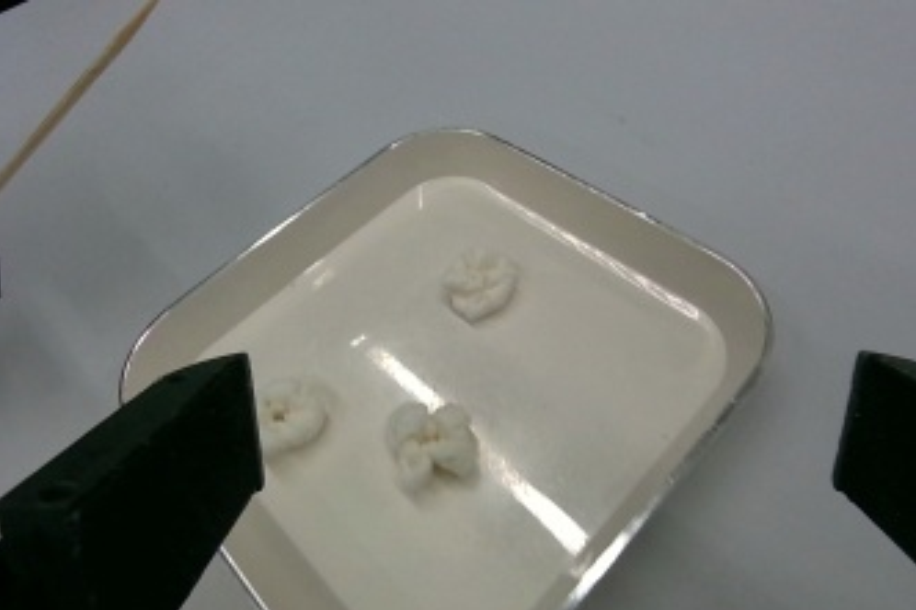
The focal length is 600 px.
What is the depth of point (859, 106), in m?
0.229
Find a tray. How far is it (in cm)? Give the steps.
Pixel: (624, 374)
Opposite edges: (233, 568), (676, 235)
Size in pixels = sqrt((676 - 233)**2 + (568 - 235)**2) = 554 px
Physical size ~ 15.5 cm
Depth = focal length * physical size / size in pixels = 600 * 15.5 / 554 = 16.8 cm
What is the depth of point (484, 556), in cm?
15.1
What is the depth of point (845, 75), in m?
0.241
